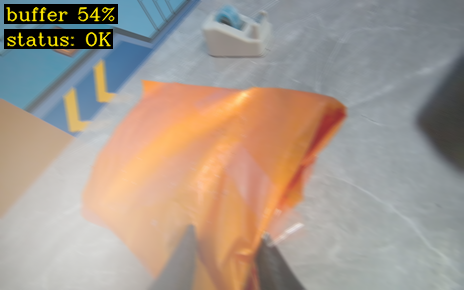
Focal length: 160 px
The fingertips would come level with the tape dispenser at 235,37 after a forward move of 251 millimetres.
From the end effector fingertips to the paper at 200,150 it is 54 millimetres.
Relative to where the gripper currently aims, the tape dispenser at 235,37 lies 20 millimetres to the right and 112 millimetres up.
